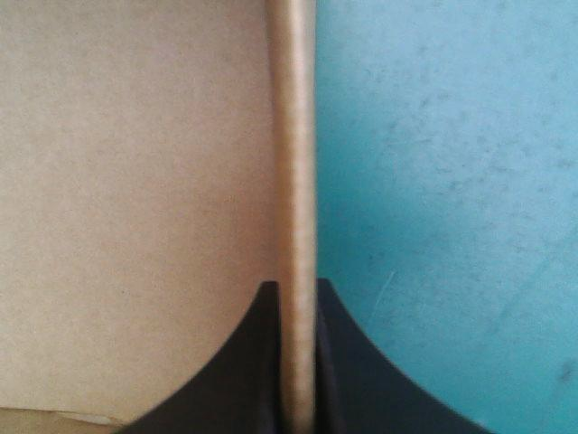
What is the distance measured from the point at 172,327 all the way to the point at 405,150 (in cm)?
11.0

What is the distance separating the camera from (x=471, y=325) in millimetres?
164

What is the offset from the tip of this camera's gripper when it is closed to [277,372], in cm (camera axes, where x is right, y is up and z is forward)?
(-0.3, 0.0, -4.2)

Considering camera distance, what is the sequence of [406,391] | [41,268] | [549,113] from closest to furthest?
[406,391]
[549,113]
[41,268]

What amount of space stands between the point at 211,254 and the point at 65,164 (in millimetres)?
64

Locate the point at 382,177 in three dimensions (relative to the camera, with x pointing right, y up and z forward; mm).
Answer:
(33, 6, 158)

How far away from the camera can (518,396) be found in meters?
0.167

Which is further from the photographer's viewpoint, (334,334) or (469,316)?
(469,316)

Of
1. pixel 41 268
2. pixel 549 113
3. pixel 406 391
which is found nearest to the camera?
pixel 406 391

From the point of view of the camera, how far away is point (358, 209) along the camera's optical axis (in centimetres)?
16.1

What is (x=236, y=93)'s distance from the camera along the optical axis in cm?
15.4

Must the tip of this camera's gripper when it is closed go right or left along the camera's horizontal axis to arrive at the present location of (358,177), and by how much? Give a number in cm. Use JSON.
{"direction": "right", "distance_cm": 2.4}

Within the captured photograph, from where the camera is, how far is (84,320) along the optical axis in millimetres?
176

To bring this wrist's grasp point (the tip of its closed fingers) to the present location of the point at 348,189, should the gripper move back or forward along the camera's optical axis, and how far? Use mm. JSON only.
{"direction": "forward", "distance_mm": 38}

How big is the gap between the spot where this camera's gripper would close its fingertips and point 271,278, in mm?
43

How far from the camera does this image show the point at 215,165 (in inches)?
6.28

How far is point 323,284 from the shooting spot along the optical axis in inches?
4.61

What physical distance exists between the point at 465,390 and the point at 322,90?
123 mm

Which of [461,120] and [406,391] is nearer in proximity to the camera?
[406,391]

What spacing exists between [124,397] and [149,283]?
1.96 inches

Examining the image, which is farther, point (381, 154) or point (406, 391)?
point (381, 154)

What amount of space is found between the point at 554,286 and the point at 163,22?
0.537ft

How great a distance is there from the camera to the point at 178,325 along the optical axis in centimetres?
17.2

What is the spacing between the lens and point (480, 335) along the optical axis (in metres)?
0.164

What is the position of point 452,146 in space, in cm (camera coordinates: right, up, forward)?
(5.7, 1.7, 15.4)

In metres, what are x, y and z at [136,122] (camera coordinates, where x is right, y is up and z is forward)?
(-0.054, 0.026, 0.161)

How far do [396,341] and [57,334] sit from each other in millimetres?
133
